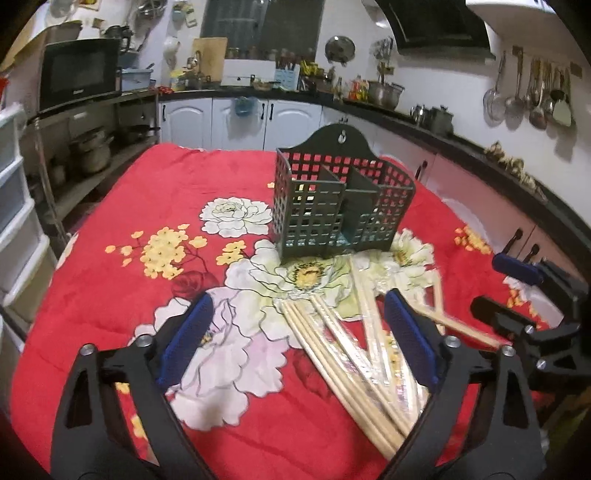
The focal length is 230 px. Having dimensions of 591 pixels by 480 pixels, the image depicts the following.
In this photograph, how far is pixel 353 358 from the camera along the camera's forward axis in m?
0.177

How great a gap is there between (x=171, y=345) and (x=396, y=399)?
0.609 ft

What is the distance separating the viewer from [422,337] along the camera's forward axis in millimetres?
71

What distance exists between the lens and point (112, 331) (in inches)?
5.93

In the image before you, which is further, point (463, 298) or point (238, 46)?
point (238, 46)

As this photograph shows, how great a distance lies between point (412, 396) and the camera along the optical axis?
0.481ft

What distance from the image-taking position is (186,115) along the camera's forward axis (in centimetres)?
135.1

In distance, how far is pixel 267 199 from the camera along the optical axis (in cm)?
38.3

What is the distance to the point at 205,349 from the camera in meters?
0.167

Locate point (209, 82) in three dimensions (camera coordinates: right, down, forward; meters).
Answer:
(-0.769, -1.384, 1.615)

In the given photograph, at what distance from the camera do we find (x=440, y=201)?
514mm

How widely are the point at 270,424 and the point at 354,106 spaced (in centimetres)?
131.8

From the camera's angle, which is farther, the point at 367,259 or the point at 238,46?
the point at 238,46

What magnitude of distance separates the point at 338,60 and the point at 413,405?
2.417 meters

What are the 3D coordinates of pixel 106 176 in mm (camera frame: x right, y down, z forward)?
(-881, -276, 768)

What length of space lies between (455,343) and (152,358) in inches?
4.36

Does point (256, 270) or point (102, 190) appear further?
point (102, 190)

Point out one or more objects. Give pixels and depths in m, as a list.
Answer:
- dark green lattice utensil holder (344, 206): 0.271 m
- red floral cloth (129, 229): 0.269 m
